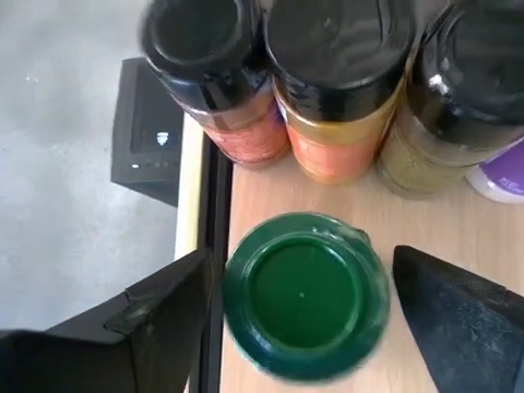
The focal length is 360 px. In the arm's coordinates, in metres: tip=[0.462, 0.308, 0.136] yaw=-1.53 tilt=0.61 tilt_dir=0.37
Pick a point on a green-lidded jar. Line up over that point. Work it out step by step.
Green-lidded jar: pixel (304, 286)
Going straight down, the gripper lands at: (303, 261)
Gap right in the image ≈ 0.004 m
Gap up in the image ≈ -0.007 m
Image right, in the arm's axes = (cos(yaw), sin(yaw)) = (cos(-1.53), sin(-1.53)) = (0.041, -0.999)
Image up, in the arm's axes = (-sin(yaw), cos(yaw)) = (0.999, 0.041)
Move = gap right * image right + gap up * image up = 0.004 * (0.041, -0.999) + (-0.007) * (0.999, 0.041) = (-0.007, -0.004) m
Target = tip + move = (0.462, 0.308) + (-0.007, -0.004) = (0.455, 0.304) m
Distance to move = sqrt((-0.007)^2 + (-0.004)^2) = 0.008 m
Already lined up (within 0.02 m)? 0.008 < 0.02, so yes
